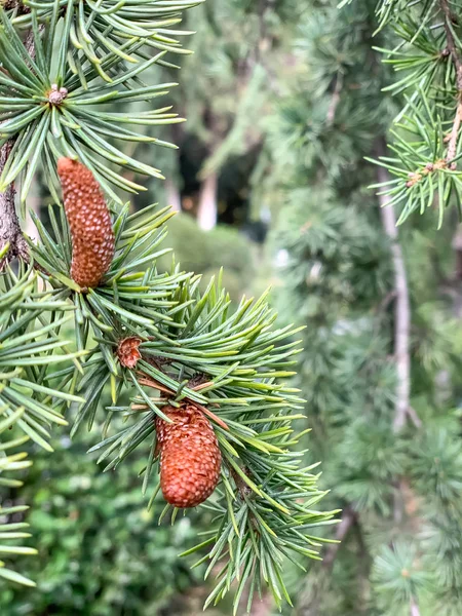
length estimate for the cedar cone at <86, 223> ... 4 cm.
